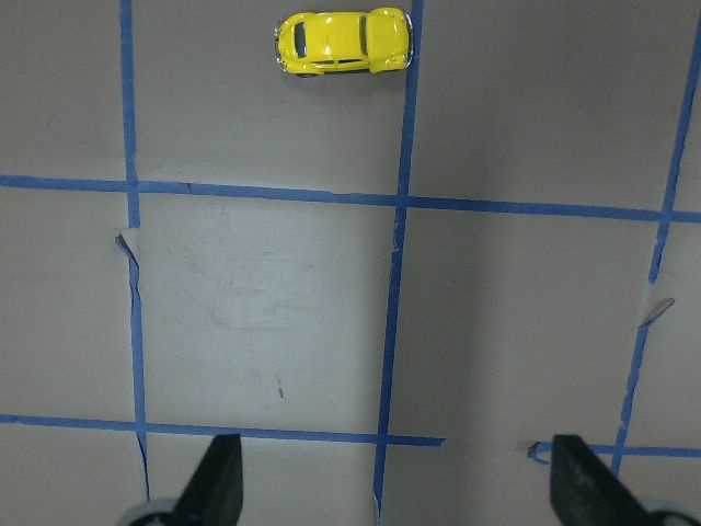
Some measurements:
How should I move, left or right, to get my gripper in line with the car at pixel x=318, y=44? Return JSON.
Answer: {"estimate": "left"}
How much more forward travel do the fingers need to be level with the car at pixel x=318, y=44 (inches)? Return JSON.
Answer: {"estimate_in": 10.5}
